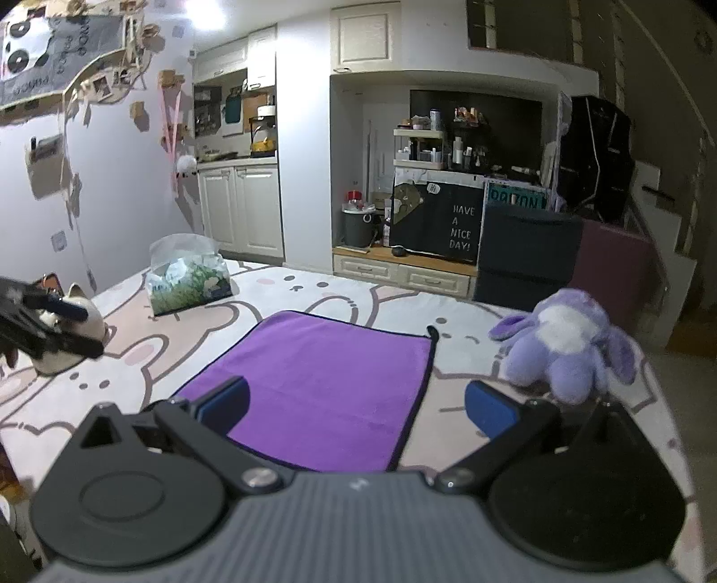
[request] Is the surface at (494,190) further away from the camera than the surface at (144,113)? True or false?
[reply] True.
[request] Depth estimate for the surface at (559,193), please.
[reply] Around 62.7 in.
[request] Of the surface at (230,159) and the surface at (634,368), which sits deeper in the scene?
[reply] The surface at (230,159).
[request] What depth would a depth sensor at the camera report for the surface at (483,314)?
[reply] Around 23.4 in.
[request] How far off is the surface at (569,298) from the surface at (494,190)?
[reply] Around 63.0 in.
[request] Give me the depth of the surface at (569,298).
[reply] Around 17.8 in.
